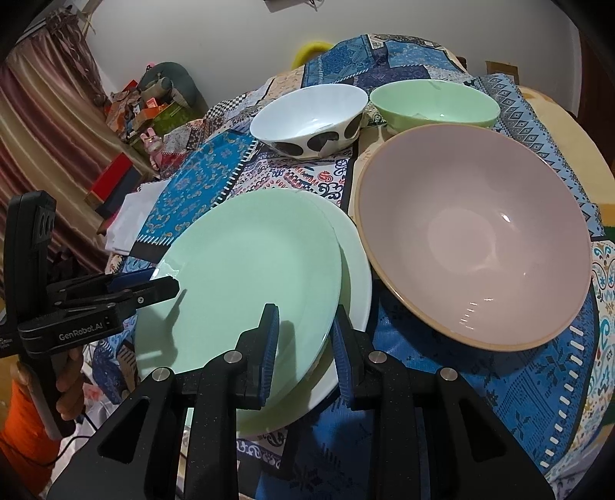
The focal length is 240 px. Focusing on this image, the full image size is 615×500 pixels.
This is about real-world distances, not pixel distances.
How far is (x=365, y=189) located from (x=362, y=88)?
0.362m

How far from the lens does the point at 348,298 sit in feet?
0.405

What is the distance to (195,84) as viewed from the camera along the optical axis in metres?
1.311

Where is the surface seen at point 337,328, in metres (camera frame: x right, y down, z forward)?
(0.016, 0.032, 0.100)

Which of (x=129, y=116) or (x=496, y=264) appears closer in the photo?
(x=496, y=264)

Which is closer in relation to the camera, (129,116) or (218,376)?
(218,376)

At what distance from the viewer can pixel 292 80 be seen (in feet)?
2.148

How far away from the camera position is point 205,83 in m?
1.312

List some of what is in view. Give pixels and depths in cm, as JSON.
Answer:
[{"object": "white plate", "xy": [355, 269], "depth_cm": 13.1}]

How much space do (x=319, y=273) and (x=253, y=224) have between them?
0.272 feet

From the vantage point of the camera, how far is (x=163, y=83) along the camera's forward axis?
113.6cm

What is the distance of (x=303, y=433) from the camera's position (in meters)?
0.104

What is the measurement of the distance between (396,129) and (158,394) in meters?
0.258

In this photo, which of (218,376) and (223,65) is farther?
(223,65)

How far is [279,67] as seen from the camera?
119.6cm

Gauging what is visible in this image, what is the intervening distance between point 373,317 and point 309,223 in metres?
0.071

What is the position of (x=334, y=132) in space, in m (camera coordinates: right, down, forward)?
(0.032, -0.117, 0.203)

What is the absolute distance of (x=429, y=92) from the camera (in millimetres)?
215
